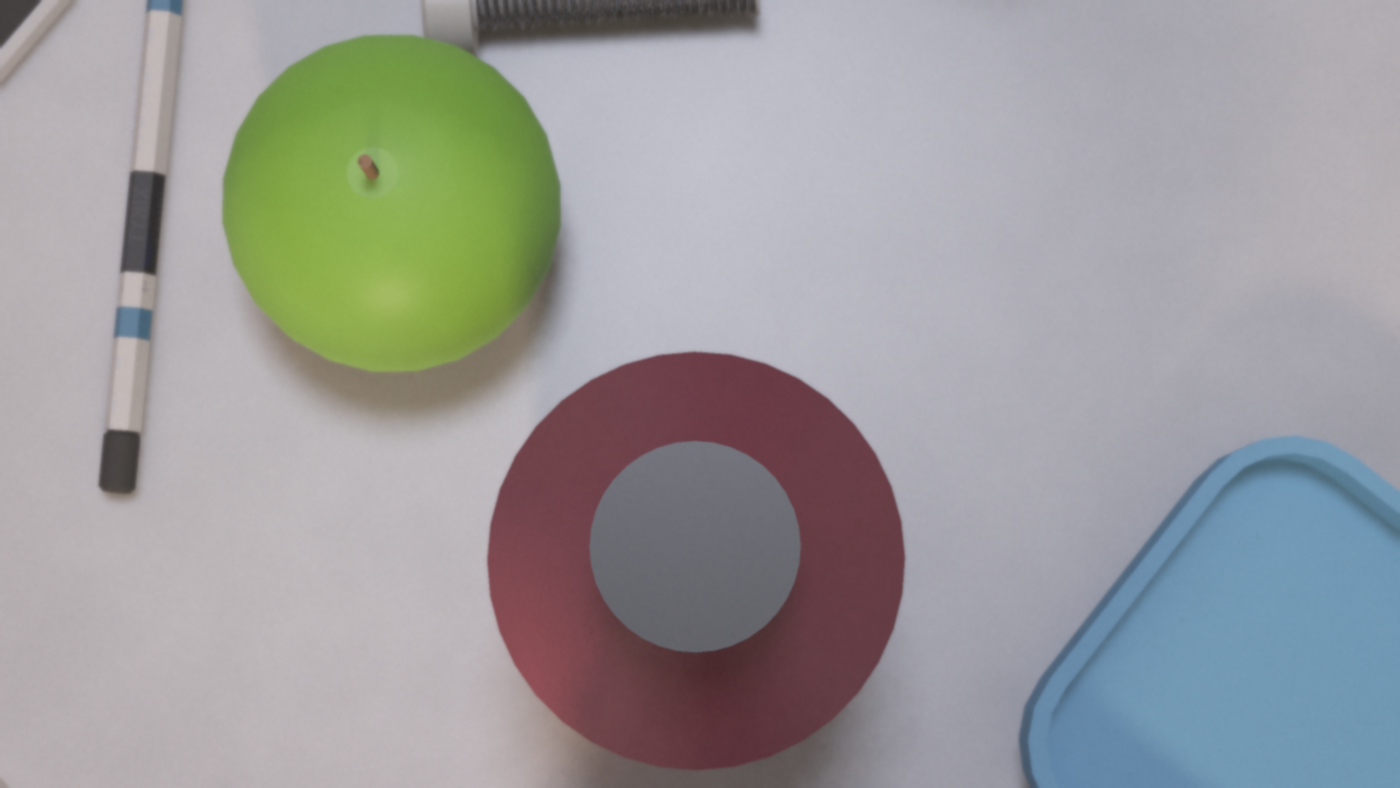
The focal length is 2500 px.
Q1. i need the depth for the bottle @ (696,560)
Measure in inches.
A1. 14.0 inches.

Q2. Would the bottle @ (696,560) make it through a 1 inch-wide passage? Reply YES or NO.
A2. NO.

